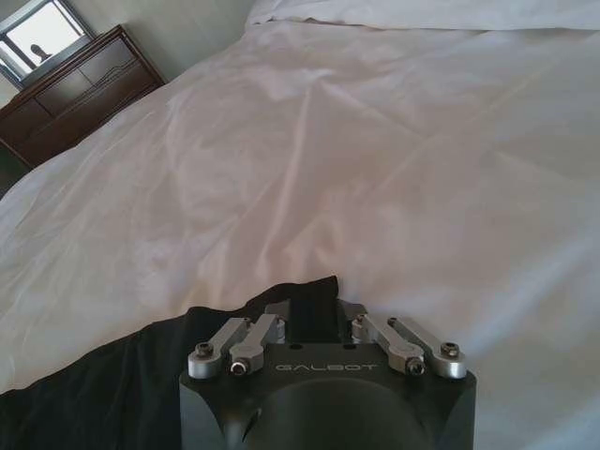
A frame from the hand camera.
**Estimate how far the point at 350,48 lies from the point at 259,78 in the physical scene. Spell it out.**
seventeen centimetres

**Estimate how far the point at 258,59 lies from the point at 562,245 in the physical scene. Spell it out.**
seventy-two centimetres

**Estimate how far the point at 489,394 lies from the point at 35,421 in the physical scene. Spell it out.**
thirty-three centimetres

**Range to the point at 346,291? Spell it out.**
twenty-three centimetres

**Tell me which of the point at 350,48 and the point at 259,78 sits nearer to the lens.**
the point at 350,48

